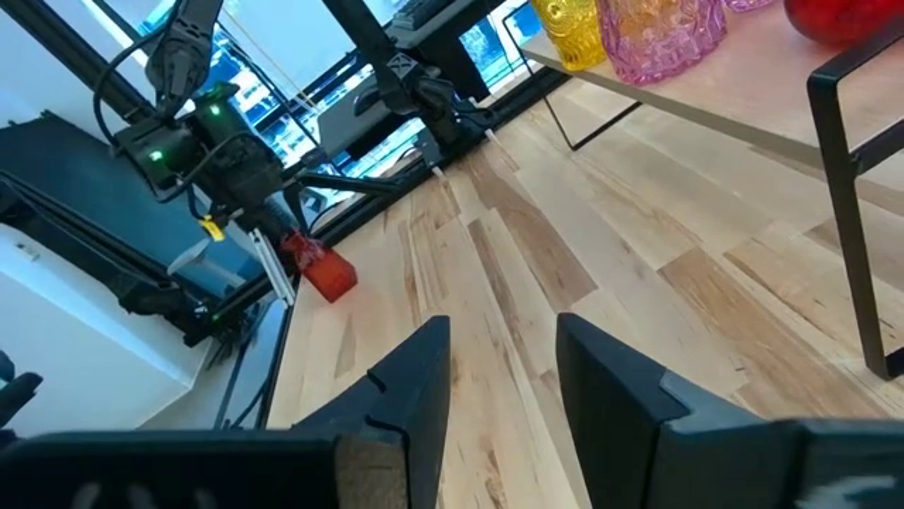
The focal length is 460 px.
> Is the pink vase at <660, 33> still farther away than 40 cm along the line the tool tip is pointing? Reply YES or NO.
NO
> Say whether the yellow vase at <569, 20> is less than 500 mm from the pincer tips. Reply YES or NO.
YES
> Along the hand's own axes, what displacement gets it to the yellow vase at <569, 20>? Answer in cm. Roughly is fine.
right 7 cm; up 10 cm; forward 29 cm
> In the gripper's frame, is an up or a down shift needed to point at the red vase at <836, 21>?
up
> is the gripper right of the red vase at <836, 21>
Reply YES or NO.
NO
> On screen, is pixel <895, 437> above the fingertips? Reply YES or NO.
NO
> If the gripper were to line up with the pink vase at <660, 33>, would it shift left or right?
right
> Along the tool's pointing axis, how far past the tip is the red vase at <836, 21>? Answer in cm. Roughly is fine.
around 12 cm
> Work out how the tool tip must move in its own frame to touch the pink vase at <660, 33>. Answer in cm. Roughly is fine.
right 10 cm; up 8 cm; forward 20 cm
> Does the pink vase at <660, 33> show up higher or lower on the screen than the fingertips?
higher
